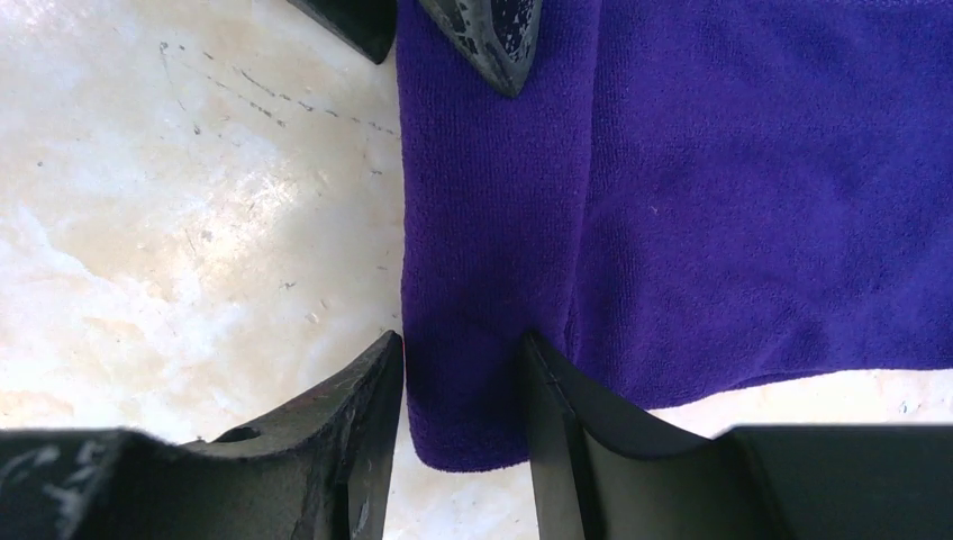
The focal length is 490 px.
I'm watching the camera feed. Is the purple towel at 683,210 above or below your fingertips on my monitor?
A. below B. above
B

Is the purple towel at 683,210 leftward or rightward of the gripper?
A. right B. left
A

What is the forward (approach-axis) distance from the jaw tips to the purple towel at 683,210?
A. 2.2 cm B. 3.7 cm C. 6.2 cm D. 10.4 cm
B

